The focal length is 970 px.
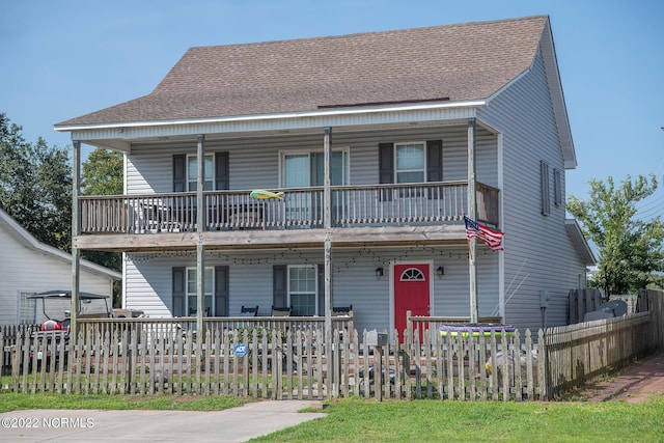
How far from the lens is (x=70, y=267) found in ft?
110

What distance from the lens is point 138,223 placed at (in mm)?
25188

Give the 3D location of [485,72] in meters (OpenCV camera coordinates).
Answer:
(4.10, -4.00, 26.09)

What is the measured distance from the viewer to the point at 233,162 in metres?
27.4

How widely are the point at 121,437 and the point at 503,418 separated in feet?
17.1

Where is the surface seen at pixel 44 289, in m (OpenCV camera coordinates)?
(-9.61, 2.29, 32.50)

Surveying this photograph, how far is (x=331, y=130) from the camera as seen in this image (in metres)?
23.4

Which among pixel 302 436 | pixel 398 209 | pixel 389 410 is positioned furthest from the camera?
pixel 398 209

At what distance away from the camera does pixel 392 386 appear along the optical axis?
1631cm

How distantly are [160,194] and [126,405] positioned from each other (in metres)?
9.21

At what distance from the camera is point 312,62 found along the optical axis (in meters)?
29.5

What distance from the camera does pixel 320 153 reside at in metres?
26.7

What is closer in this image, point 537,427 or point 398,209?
point 537,427

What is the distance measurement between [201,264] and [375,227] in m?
4.42

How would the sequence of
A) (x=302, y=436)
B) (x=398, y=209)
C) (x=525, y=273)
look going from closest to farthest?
(x=302, y=436) < (x=398, y=209) < (x=525, y=273)

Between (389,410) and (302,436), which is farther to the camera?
(389,410)

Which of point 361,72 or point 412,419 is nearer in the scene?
point 412,419

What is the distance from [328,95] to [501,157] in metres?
4.72

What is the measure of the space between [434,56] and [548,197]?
5.86 meters

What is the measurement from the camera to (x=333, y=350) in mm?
16781

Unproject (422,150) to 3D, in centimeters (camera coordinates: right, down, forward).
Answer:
(239, -186, 2567)

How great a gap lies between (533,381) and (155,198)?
13231 millimetres

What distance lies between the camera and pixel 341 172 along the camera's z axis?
2642cm
